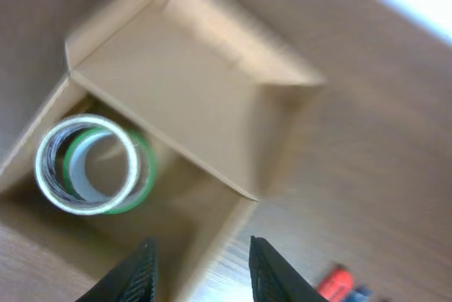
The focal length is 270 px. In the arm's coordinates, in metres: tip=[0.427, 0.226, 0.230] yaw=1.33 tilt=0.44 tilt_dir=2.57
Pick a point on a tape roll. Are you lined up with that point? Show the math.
Tape roll: pixel (66, 200)
Where the gripper would land: (175, 175)
Offset right in the picture: about -0.105 m
Offset up in the picture: about -0.016 m
Picture right, in the arm's axes = (cos(yaw), sin(yaw)) = (cos(1.33), sin(1.33)) = (0.238, 0.971)
Picture up, in the arm's axes = (-sin(yaw), cos(yaw)) = (-0.971, 0.238)
Move = offset right * picture right + offset up * picture up = -0.105 * (0.238, 0.971) + (-0.016) * (-0.971, 0.238) = (-0.009, -0.106) m
Target = tip + move = (0.427, 0.226) + (-0.009, -0.106) = (0.418, 0.120) m
Length of the move = sqrt((-0.009)^2 + (-0.106)^2) = 0.106 m
Lined up (within 0.02 m)? 0.106 >= 0.02, so no
